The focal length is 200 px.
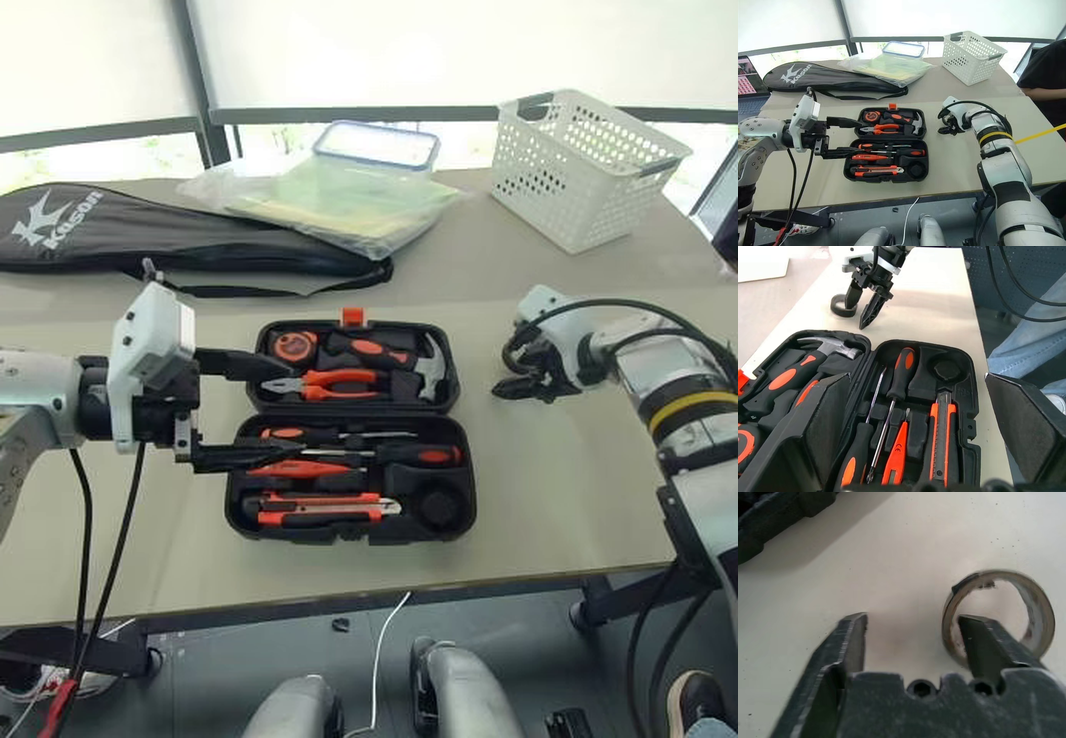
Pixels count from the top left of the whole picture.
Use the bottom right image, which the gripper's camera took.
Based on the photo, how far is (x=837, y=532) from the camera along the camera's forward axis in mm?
107

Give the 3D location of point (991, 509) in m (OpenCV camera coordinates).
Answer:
(0.056, -0.064, 0.124)

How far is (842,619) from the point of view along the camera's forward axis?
9.9cm

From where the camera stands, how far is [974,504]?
122 mm

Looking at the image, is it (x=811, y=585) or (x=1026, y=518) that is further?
(x=1026, y=518)

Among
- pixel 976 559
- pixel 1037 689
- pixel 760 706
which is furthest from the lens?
pixel 976 559

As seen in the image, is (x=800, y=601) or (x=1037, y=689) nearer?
(x=1037, y=689)

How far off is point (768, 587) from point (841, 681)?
0.220 ft

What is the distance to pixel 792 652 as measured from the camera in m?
0.10

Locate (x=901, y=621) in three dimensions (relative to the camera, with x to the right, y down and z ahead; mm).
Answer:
(1, 4, 108)

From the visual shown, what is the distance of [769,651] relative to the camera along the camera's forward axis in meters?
0.10

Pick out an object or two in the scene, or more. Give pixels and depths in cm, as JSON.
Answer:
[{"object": "table", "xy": [906, 554], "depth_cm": 11.3}, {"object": "tape roll", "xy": [997, 612], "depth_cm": 10.5}]

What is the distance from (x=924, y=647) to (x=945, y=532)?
67mm

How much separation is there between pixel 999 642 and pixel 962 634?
33mm

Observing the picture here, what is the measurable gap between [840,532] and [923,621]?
0.212 ft

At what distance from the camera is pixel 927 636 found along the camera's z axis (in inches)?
4.22

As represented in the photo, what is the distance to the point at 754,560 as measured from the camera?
3.87 inches

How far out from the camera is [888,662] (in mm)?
104
